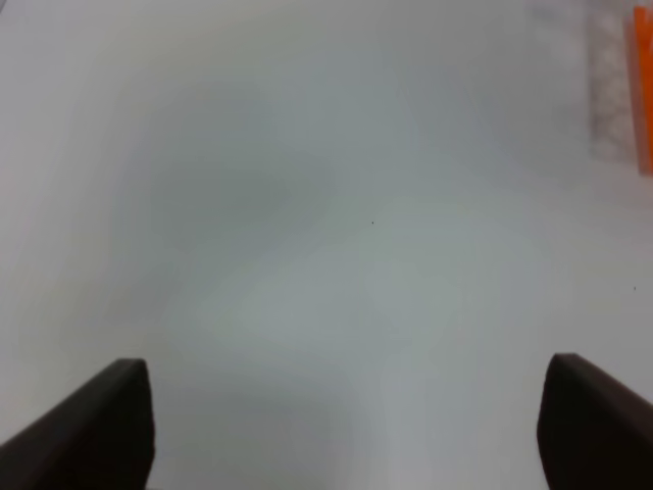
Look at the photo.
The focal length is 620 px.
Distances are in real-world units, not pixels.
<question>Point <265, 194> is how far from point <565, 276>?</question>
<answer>195 millimeters</answer>
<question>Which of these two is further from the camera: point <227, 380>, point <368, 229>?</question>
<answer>Point <368, 229></answer>
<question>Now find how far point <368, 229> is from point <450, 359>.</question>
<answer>95 millimeters</answer>
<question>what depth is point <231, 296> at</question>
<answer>358 millimeters</answer>
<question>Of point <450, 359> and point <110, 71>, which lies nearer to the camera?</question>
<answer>Point <450, 359></answer>
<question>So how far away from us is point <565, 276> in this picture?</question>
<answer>389 millimeters</answer>
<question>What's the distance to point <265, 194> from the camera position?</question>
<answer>393 millimeters</answer>
